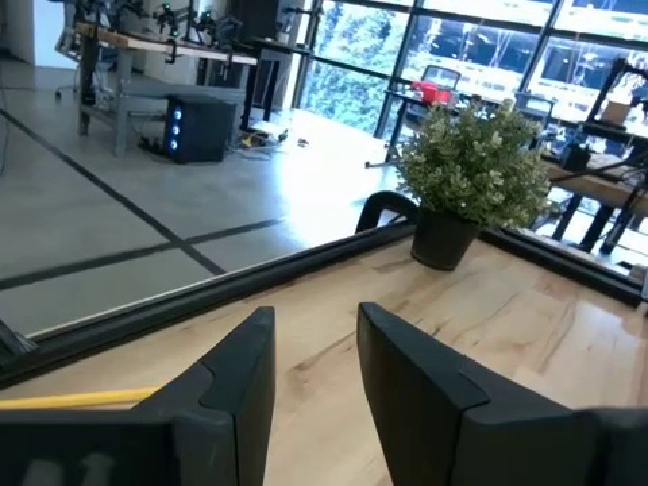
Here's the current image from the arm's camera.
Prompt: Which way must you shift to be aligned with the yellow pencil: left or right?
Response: left

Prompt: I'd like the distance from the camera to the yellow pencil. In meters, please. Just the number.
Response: 0.285

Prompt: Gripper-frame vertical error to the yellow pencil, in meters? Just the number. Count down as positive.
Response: +0.133

